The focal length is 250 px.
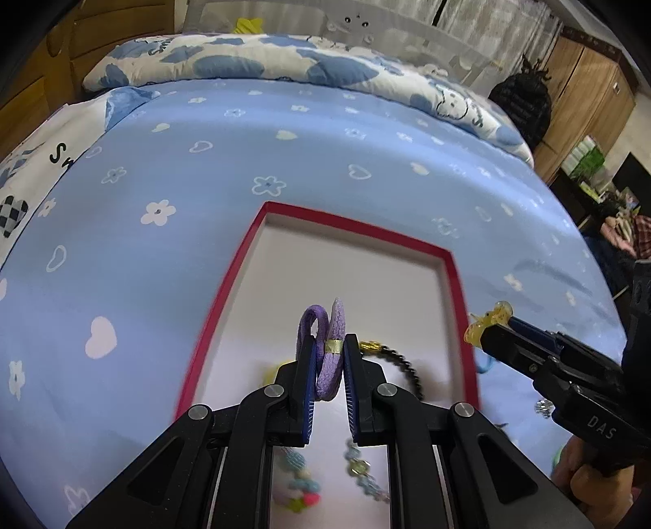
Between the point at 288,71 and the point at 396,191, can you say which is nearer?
the point at 396,191

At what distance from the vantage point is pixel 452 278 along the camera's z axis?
0.806 feet

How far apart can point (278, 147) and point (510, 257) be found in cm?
41.7

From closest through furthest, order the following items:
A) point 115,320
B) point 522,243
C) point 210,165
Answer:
1. point 115,320
2. point 210,165
3. point 522,243

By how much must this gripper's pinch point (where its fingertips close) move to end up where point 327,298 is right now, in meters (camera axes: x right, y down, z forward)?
(-0.002, -0.017, 0.088)

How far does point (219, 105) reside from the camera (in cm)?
40.1

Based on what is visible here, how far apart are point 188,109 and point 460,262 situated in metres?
0.583

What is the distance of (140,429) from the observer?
0.114 metres

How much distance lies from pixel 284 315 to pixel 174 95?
0.655m

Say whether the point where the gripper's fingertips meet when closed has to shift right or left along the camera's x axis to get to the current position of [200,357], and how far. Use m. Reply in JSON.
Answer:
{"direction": "left", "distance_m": 0.084}

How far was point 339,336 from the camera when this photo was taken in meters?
0.118

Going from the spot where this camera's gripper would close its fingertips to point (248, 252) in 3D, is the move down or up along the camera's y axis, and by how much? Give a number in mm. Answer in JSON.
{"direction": "up", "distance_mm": 58}

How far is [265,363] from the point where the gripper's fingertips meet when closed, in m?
0.068

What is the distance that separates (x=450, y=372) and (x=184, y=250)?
27.3cm

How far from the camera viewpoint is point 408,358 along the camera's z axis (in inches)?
7.91

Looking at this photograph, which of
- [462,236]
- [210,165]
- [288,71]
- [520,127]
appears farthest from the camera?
[520,127]

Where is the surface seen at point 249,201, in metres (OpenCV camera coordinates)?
(-0.090, -0.088, 0.264)

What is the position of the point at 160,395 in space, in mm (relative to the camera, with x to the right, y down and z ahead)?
(-121, 83, 135)

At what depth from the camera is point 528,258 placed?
36.3cm

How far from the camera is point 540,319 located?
0.282 m

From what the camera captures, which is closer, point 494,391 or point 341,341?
point 341,341

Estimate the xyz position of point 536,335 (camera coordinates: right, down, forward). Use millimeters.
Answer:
(147, 40, 129)

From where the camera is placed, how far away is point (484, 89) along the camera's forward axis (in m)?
1.029

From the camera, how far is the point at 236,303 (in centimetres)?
19.4

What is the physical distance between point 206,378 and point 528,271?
486 mm

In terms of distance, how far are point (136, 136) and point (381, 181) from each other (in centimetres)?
44.6

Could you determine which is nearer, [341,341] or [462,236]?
[341,341]
